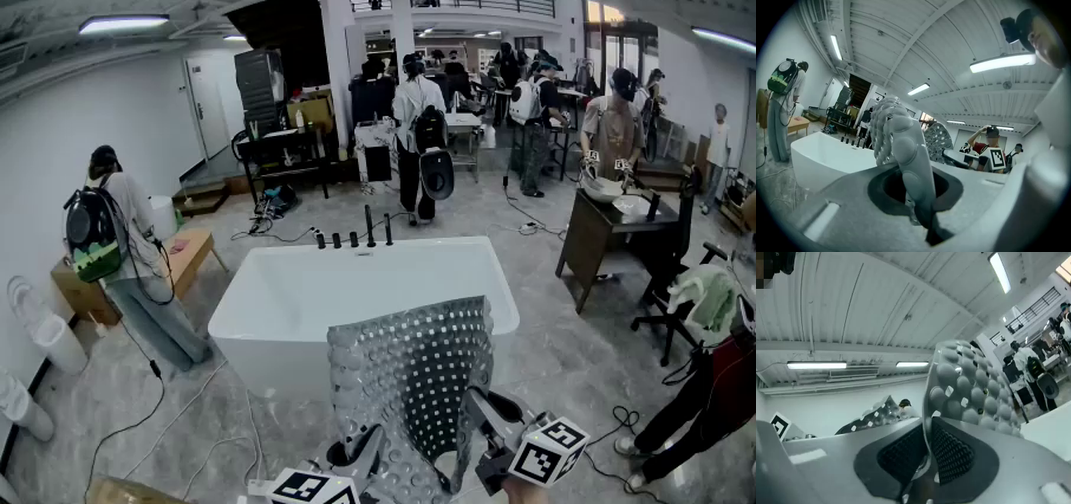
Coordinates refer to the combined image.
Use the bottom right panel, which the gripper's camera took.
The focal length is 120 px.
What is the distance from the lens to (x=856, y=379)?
306.4cm

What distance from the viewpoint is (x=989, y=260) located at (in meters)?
0.918

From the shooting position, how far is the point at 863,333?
2.094 metres

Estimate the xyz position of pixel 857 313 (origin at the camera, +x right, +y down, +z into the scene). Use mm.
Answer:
(-923, -997, 1624)

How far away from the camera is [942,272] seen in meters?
1.316

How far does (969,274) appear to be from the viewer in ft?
4.601

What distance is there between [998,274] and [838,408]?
4.592 meters

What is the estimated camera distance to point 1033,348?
219.3cm

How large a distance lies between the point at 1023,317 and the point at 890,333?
8847 millimetres

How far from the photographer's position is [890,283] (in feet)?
4.382

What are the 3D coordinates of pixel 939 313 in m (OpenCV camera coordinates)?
(0.549, -1.385, 2.220)

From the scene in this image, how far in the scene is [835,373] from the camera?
100.00 inches

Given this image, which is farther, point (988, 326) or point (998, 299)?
point (988, 326)

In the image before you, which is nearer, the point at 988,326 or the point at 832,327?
the point at 832,327

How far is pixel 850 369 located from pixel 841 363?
572 millimetres

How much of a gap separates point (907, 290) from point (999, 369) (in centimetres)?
369.2
